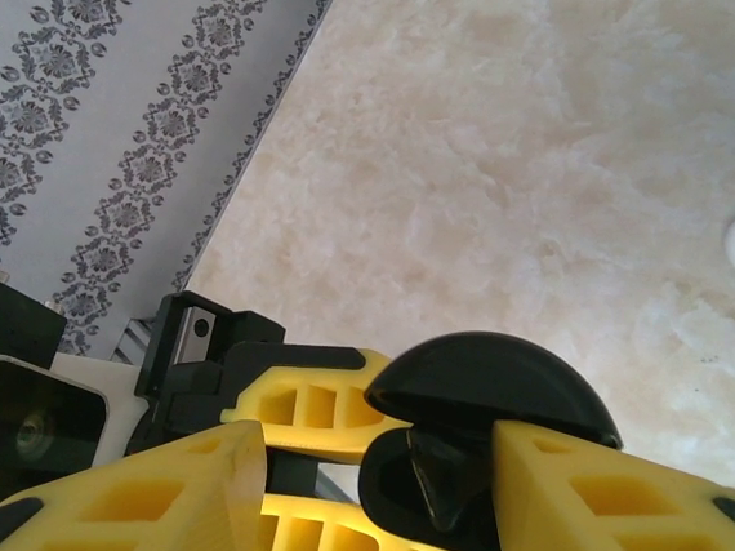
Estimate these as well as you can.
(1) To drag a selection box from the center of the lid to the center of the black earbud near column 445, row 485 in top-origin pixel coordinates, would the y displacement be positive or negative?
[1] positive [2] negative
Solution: 1
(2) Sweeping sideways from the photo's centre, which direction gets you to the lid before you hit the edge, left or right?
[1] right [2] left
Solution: 1
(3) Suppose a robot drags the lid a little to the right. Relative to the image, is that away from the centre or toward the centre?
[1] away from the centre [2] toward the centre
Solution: 1
